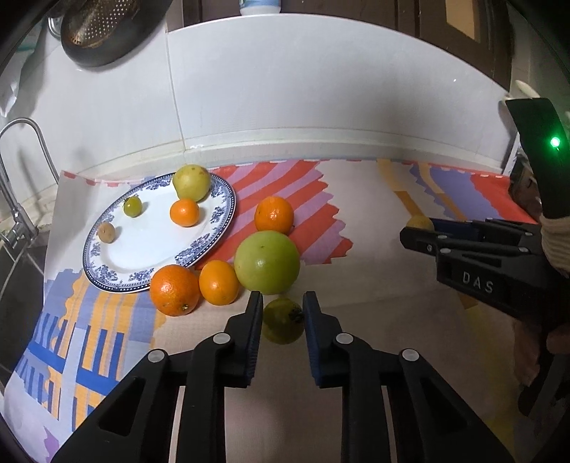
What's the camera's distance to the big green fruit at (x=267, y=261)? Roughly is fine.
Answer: 15 cm
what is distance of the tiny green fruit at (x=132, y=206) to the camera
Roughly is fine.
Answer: 24 cm
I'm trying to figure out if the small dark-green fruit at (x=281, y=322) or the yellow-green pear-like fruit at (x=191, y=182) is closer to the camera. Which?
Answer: the small dark-green fruit
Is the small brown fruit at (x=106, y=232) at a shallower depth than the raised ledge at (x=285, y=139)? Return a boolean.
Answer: true
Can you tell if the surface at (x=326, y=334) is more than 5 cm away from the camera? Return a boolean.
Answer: true
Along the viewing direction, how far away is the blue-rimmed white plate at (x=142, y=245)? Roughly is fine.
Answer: 22 cm
